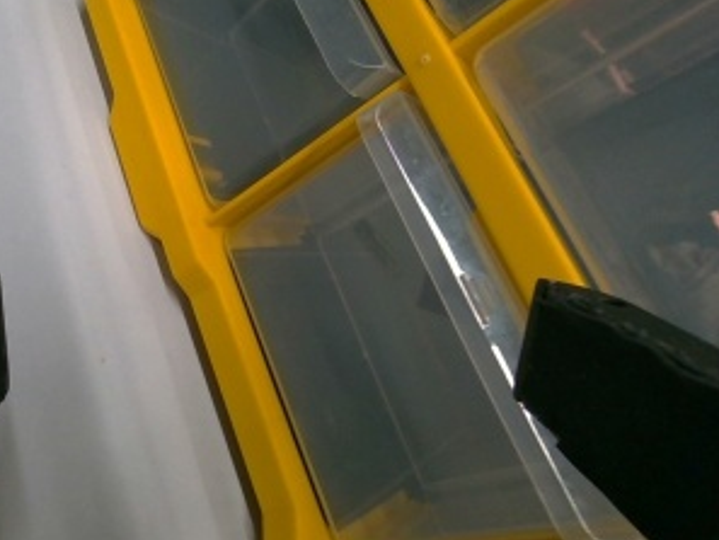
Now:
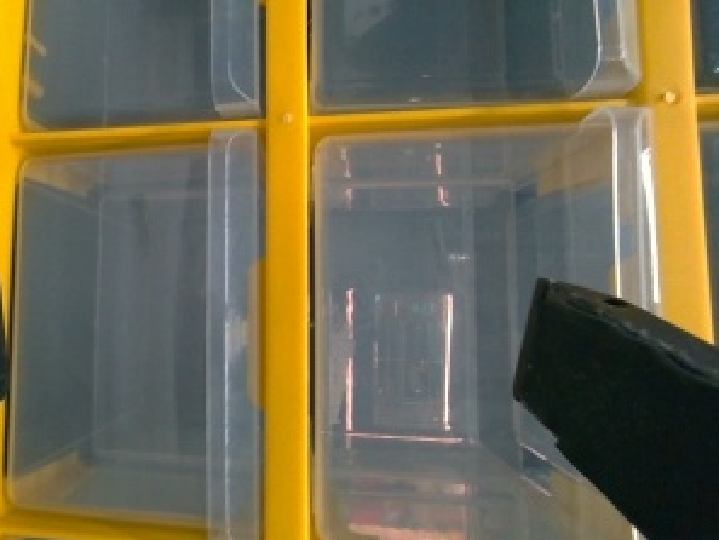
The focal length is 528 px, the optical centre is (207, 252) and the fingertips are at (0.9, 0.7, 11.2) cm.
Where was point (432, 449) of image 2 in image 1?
out of view
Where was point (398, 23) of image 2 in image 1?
out of view
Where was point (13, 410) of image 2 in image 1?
[310, 465]
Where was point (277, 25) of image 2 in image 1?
out of view
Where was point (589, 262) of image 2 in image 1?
out of view
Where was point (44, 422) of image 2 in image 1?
[350, 468]
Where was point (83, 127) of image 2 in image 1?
[257, 181]
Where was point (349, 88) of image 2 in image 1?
out of view
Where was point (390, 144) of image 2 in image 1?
[567, 2]
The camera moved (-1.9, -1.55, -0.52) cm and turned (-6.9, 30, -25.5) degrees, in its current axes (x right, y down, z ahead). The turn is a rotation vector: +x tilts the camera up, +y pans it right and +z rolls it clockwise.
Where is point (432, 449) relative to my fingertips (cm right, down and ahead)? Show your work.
In image 1: out of view, so can't triangulate
Depth ≈ 14.8 cm
Right of the camera = (x - centre x) × depth / focal length = (432 - 207) × 14.8 / 528 = 6.3 cm
Down from the camera = (y - centre y) × depth / focal length = (449 - 252) × 14.8 / 528 = 5.5 cm
From the fingertips = (right, down, depth) - fingertips = (6.3, 5.5, 14.8) - (0.9, 0.7, 11.2) = (5.4, 4.8, 3.6) cm
Between the fingers? no
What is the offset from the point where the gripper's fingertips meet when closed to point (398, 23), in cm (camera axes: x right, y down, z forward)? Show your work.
In image 1: out of view, so can't triangulate
Depth ≈ 15.3 cm
Right of the camera = (x - centre x) × depth / focal length = (398 - 207) × 15.3 / 528 = 5.5 cm
Down from the camera = (y - centre y) × depth / focal length = (23 - 252) × 15.3 / 528 = -6.6 cm
From the fingertips = (right, down, depth) - fingertips = (5.5, -6.6, 15.3) - (0.9, 0.7, 11.2) = (4.6, -7.3, 4.1) cm
Between the fingers? no
